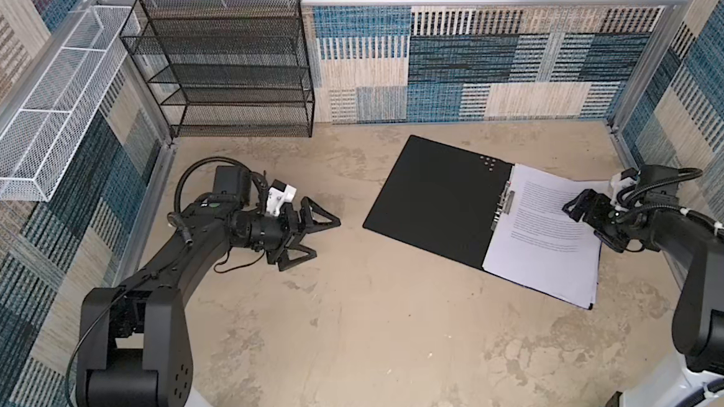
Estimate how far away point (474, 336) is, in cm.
88.6
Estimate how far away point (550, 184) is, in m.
1.101
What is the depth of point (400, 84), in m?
1.177
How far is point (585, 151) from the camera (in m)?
1.179
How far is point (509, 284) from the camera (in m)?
0.949
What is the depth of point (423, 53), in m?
1.113
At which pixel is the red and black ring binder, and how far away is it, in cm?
(457, 182), 111.9 cm
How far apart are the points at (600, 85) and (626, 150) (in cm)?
19.1
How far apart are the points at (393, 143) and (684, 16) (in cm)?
69.1
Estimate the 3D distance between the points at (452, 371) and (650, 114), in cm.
77.8
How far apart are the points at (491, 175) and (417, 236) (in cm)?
25.6
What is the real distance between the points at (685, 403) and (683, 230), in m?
0.211
